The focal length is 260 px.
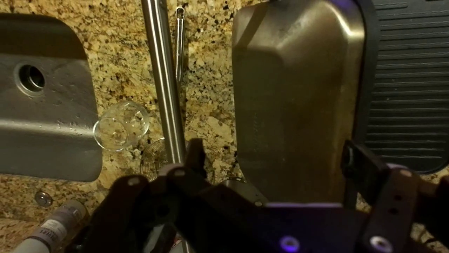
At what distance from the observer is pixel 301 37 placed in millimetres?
231

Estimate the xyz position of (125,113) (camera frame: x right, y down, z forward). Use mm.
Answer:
(-219, -31, 563)

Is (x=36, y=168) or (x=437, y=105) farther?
(x=36, y=168)

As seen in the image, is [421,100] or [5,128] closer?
[421,100]

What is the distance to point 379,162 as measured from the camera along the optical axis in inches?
5.03

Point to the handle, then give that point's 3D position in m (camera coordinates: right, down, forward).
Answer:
(164, 84), at (-0.054, -0.037, 0.225)

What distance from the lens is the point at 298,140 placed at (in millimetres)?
263

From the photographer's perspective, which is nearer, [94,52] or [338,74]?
[338,74]

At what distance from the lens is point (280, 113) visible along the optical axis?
272 mm

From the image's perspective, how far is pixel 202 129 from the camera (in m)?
0.565

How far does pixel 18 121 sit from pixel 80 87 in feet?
0.928

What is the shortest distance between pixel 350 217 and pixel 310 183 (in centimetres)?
18.5

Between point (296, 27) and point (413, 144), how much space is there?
0.341m

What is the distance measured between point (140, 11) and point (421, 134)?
0.539 metres

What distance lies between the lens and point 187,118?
0.558m

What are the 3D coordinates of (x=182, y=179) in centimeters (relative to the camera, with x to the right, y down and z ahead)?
(-1.9, 2.2, 11.1)

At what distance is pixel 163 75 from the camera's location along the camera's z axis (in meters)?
0.222

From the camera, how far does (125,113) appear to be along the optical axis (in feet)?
1.847
